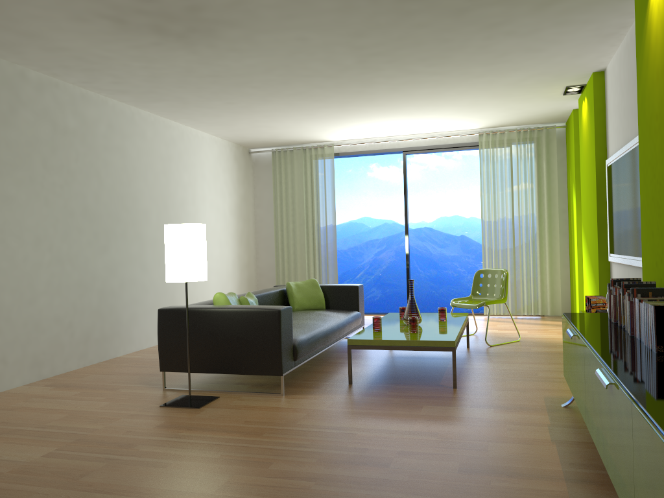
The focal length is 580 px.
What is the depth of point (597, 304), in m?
5.10
